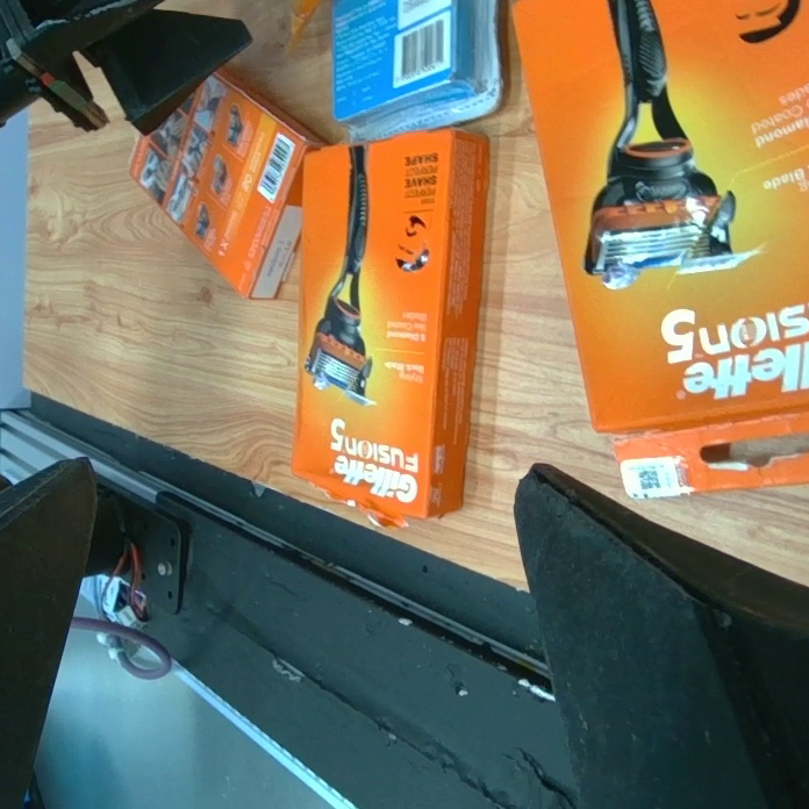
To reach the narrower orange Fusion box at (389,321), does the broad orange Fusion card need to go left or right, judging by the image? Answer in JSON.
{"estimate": "left"}

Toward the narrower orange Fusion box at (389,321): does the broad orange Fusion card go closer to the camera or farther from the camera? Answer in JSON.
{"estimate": "farther"}

